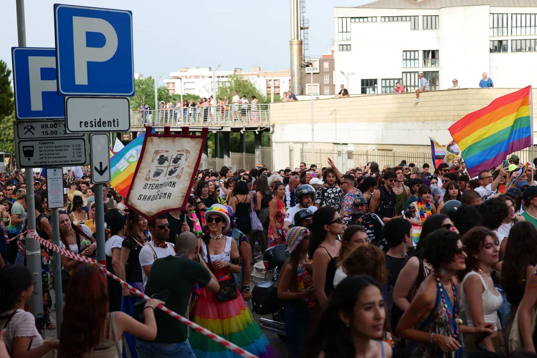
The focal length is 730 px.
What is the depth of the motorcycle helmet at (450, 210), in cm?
814.8
